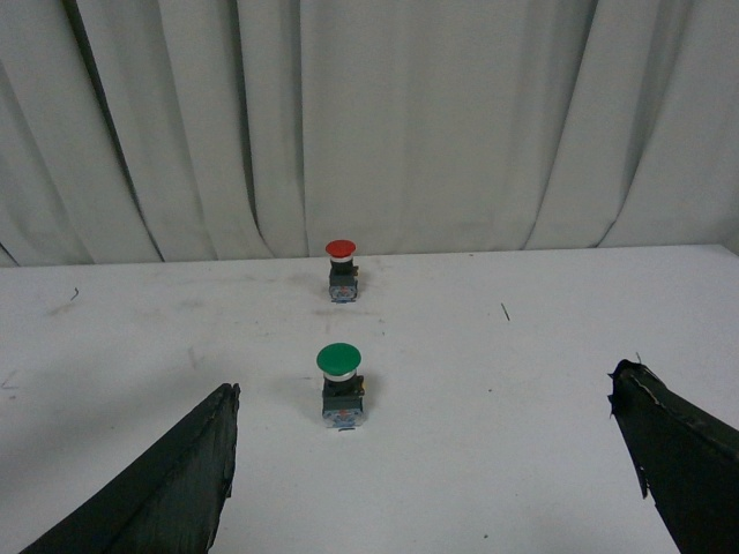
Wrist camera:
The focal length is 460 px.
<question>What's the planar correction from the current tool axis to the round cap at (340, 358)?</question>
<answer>You'd move 3.5 cm to the left and 18.4 cm down.</answer>
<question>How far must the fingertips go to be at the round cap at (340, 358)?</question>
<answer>The gap is 30.0 cm.</answer>
